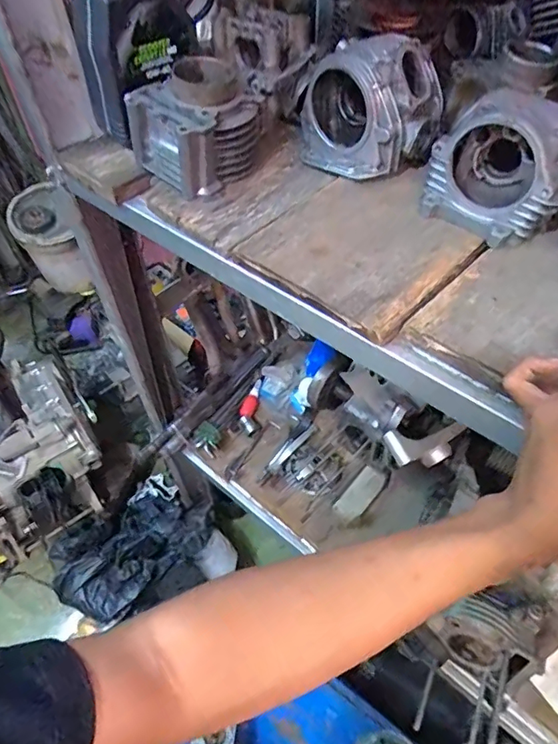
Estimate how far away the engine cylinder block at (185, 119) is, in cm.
52.2
